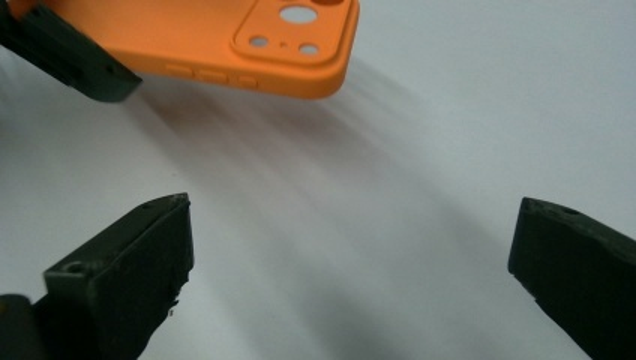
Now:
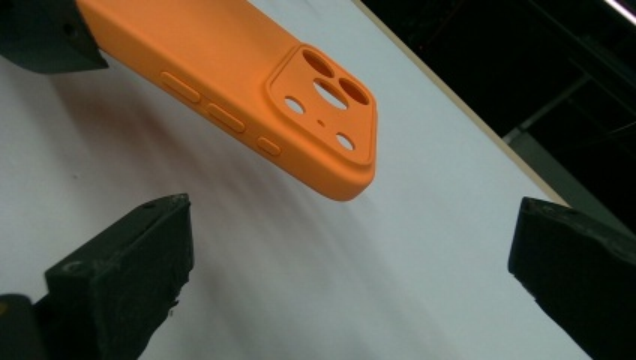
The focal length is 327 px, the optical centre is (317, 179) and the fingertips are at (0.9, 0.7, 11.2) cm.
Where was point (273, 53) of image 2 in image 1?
[240, 8]
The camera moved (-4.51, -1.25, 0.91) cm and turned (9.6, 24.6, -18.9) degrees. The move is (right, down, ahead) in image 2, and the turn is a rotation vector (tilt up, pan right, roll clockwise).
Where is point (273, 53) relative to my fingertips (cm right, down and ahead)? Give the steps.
In image 1: (240, 8)
Lens distortion: small
With the camera's turn undone = (240, 8) rotated by (-9.6, -24.6, 18.9) degrees = (144, 9)
Shift in x = 144 - 273 = -129 px
Pixels from centre = 144 - 317 = -173 px
Depth = (focal length * move right - pixels from centre * move ahead) / shift = (327 * (-4.51) - (-173) * 0.91) / (-129) = (-1474.77 - (-157.43)) / (-129) = -1317.34 / (-129) = 10.2 cm
Right of the camera = (x - centre x) * depth / focal length = (273 - 317) * 10.2 / 327 = -1.4 cm
Down from the camera = (y - centre y) * depth / focal length = (53 - 179) * 10.2 / 327 = -3.9 cm
Offset = (right, down, depth) - fingertips = (-1.4, -3.9, 10.2) - (0.9, 0.7, 11.2) = (-2.3, -4.6, -1.0) cm
Between the fingers? no
